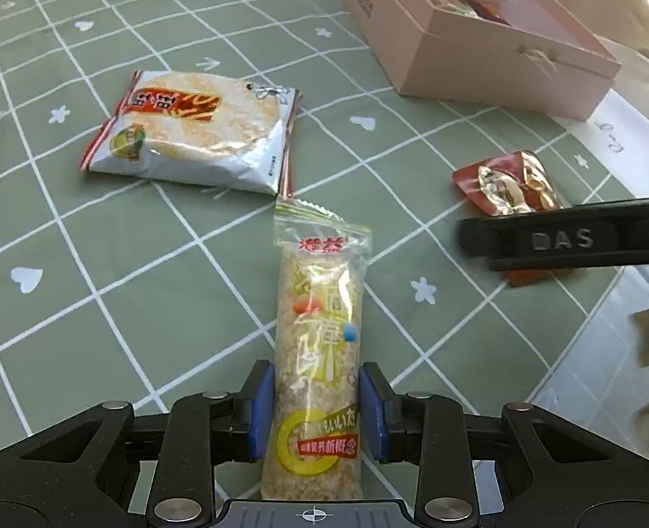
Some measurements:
distance camera the point at [67, 457] 2.9 in
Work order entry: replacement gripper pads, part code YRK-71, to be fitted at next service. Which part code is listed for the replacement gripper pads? YRK-71
quick q: the rice-cracker packet @ [194, 130] farther from cam than the point at [435, 38]? no
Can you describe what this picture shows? A black gripper is positioned around a wrapped snack bar on a green checked tablecloth, with other packaged snacks and an open pink box nearby.
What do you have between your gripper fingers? A long, clear-wrapped puffed-grain snack bar is between the fingers.
how about the red packet @ [506, 183], is it farther than 4.8 in from the camera yes
Compute the depth of the point at [65, 246] in camera coordinates. 7.0 in
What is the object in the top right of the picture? It is an open pink box.
